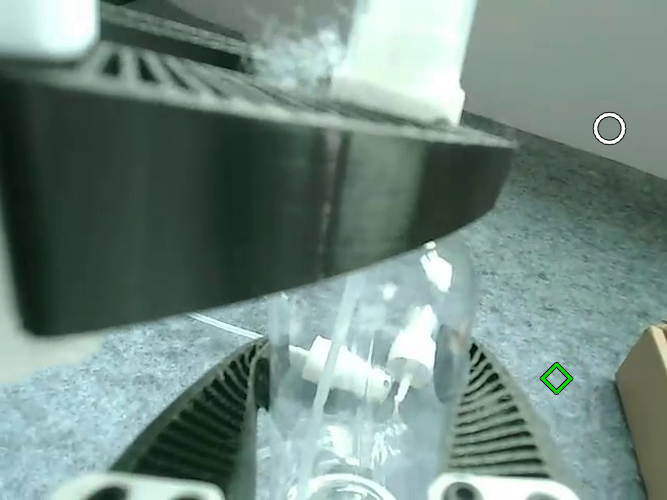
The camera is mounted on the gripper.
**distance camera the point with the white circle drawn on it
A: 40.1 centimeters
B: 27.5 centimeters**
A

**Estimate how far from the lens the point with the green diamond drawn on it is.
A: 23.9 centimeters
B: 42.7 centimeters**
A

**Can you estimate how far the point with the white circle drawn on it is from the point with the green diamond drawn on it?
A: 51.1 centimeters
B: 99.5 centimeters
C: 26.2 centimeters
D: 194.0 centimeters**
C

